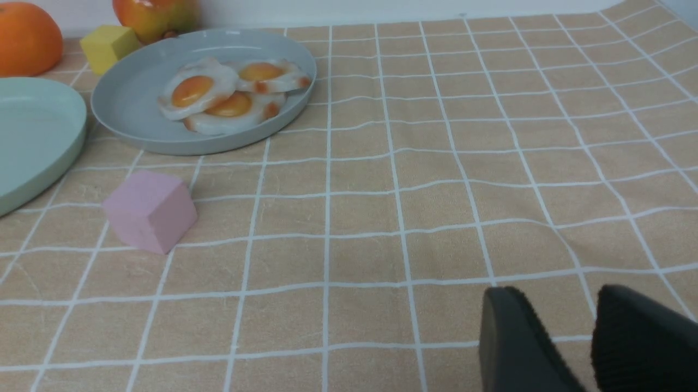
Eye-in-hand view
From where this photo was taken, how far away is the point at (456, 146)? 37 cm
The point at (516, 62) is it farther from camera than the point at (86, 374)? Yes
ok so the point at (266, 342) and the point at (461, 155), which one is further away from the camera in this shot The point at (461, 155)
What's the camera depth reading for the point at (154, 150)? 37 cm
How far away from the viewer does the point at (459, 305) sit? 27 cm
